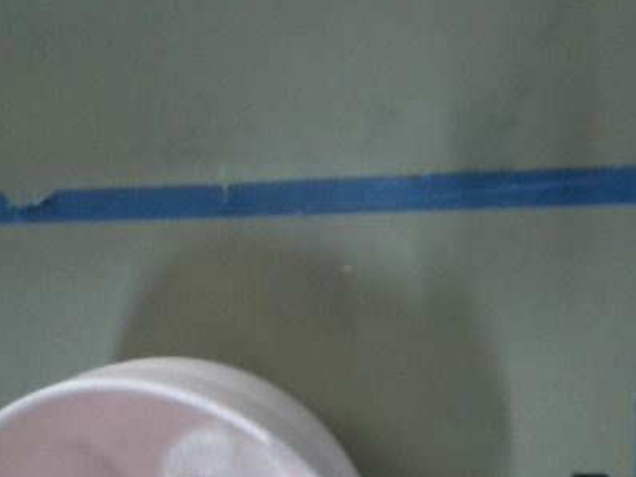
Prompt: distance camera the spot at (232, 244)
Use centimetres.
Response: 21.3

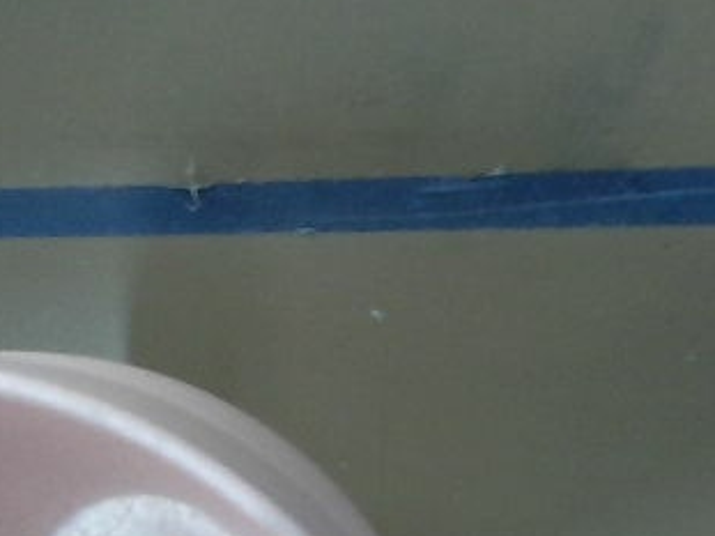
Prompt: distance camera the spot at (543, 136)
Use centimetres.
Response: 18.5

